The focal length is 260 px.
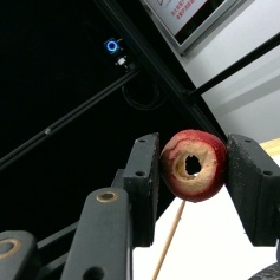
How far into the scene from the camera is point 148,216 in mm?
76

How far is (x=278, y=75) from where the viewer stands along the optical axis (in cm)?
141.4

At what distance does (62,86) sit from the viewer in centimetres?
134.9

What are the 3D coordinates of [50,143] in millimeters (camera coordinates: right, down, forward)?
(-414, 16, 1265)

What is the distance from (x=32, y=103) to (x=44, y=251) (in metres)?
1.308

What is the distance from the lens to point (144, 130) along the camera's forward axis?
1539 mm

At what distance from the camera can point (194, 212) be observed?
473 millimetres

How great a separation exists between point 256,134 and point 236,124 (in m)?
0.157

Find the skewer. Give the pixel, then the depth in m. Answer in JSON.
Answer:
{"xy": [169, 240], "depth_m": 0.449}

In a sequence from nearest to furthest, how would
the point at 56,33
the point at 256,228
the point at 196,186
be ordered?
the point at 256,228
the point at 196,186
the point at 56,33

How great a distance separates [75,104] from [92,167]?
0.332m

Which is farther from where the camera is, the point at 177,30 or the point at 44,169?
the point at 177,30

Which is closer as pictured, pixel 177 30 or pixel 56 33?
pixel 56 33

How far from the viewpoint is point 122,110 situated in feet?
4.914

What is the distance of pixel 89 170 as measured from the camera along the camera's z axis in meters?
1.337

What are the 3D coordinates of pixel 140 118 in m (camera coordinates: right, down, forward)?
(0.005, -0.127, 1.544)

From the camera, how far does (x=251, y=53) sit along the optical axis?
111.8cm

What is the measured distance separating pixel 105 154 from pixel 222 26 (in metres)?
1.014
